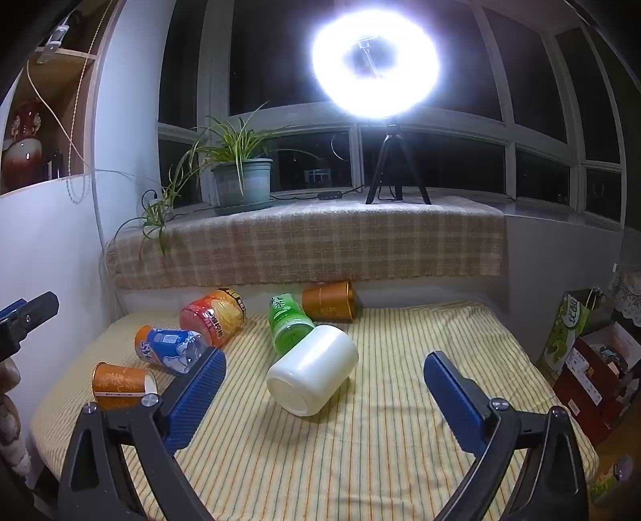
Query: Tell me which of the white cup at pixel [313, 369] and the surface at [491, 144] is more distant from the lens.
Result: The more distant is the surface at [491, 144].
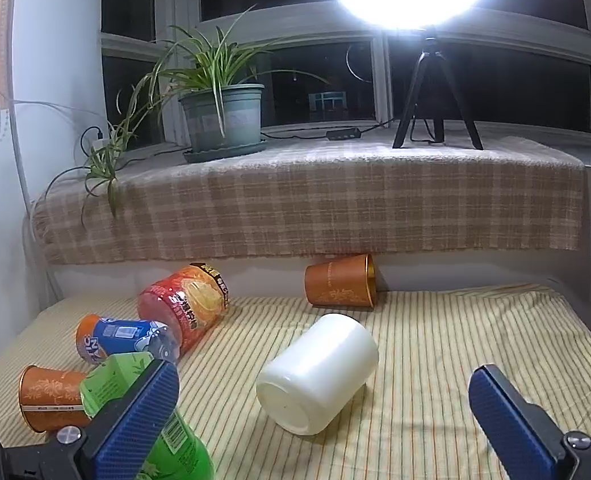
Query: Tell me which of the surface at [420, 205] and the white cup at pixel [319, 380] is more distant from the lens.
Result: The more distant is the surface at [420, 205].
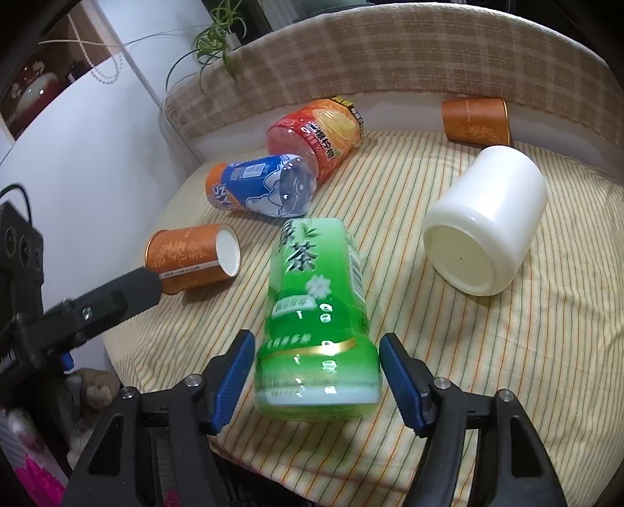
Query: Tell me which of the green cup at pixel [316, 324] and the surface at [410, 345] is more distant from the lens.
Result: The more distant is the surface at [410, 345].
